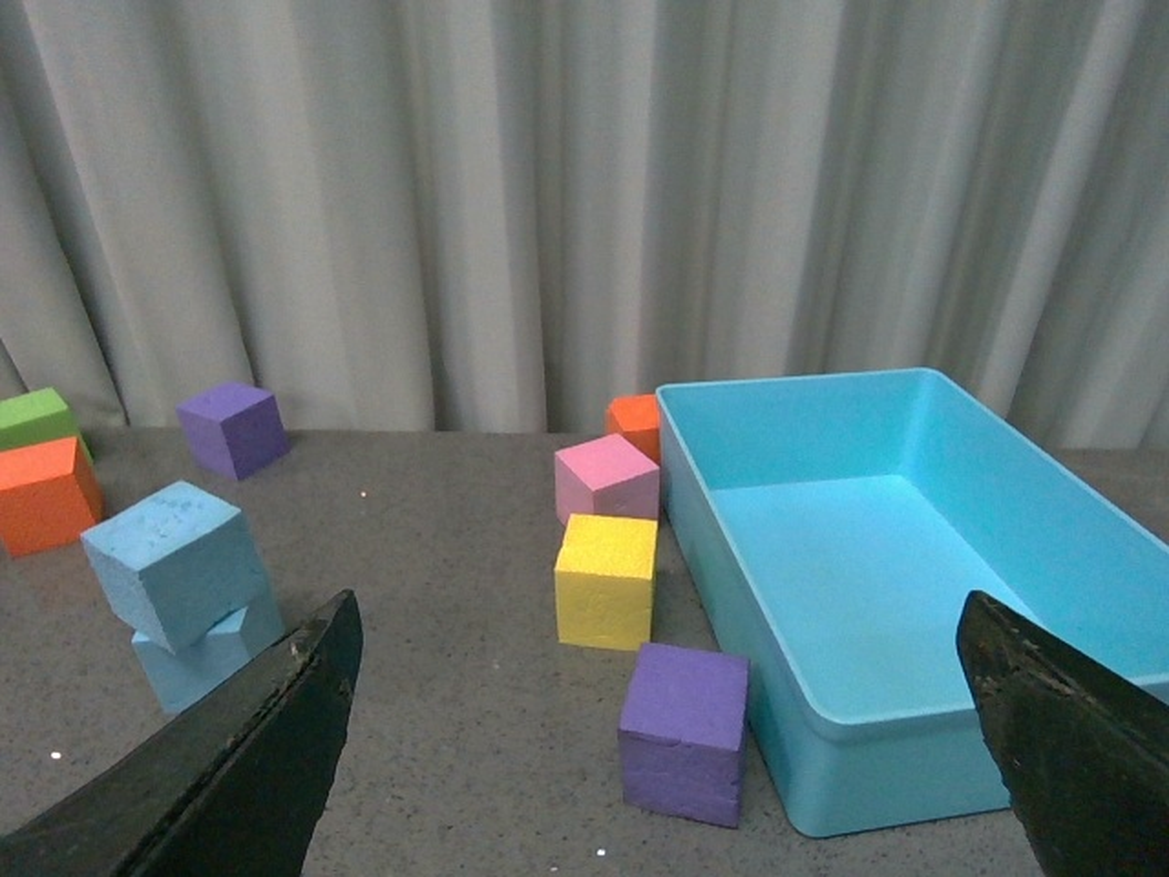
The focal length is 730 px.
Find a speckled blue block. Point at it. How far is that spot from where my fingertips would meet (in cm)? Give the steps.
Where the fingertips would meet: pixel (642, 610), depth ≈ 10.0 cm
Speckled blue block: pixel (176, 561), depth ≈ 37.1 cm
Forward = object depth − fingertip depth = 37.1 − 10.0 = 27.1 cm
Right of the fingertips ≈ -21.8 cm
Down from the fingertips ≈ 3.6 cm
Total distance = √(forward² + right² + down²) = √(27.1² + (-21.8)² + 3.6²) = 35.0 cm
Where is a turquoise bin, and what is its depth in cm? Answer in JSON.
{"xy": [842, 507], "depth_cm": 59.7}
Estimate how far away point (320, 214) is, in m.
0.605
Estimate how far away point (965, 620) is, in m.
0.099
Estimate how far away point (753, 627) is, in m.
0.378
